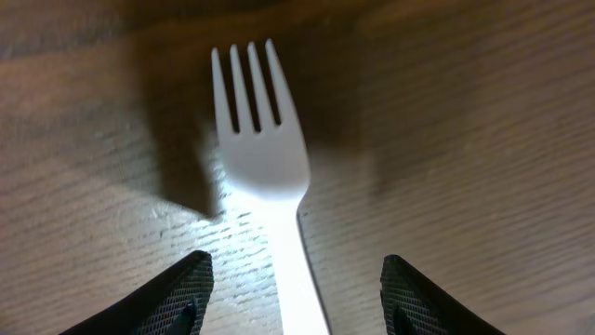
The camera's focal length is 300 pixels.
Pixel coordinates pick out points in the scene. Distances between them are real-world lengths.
Q1. Between pixel (243, 261) and pixel (379, 44), what's the distance?
A1. 93 millimeters.

Q2. Compute the depth of pixel (291, 27) in camera coordinates.
A2. 87 millimeters.

Q3. Can you estimate how far pixel (274, 176) is from pixel (54, 32)?
A3. 74 millimeters.

Q4. Estimate the true distance between pixel (206, 39) and pixel (291, 27).
A4. 24 millimeters.

Q5. How far is pixel (243, 261) from where the picture was taken?
A5. 120 millimeters.

Q6. is pixel (206, 39) closer than 150 millimeters to the camera
Return a boolean.
A6. True

